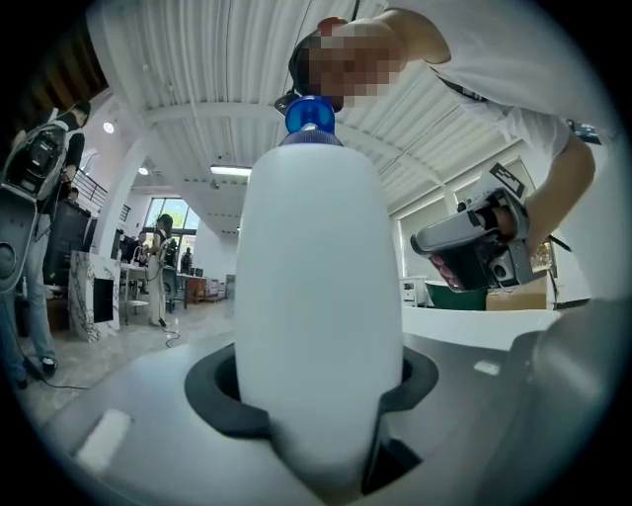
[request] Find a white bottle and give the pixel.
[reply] column 317, row 295
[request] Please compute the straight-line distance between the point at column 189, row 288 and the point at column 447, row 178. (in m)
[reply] 7.19 m.
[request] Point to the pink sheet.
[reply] I can't find the pink sheet in this picture.
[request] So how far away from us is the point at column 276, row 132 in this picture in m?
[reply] 1.90 m.
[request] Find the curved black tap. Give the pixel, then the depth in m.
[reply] This photo doesn't show any curved black tap.
